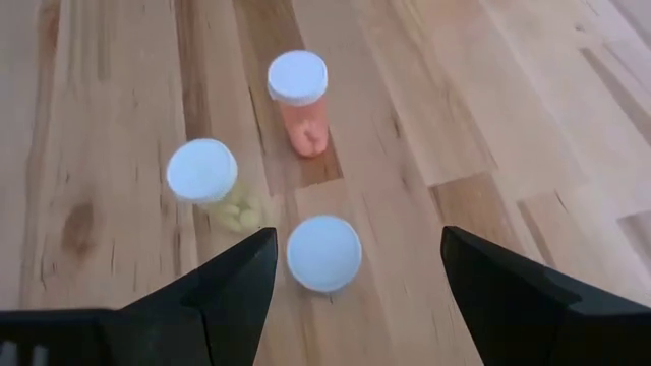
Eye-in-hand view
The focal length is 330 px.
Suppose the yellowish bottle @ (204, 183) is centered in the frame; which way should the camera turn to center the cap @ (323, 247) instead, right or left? right
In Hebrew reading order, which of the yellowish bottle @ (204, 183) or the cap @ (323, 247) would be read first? the cap
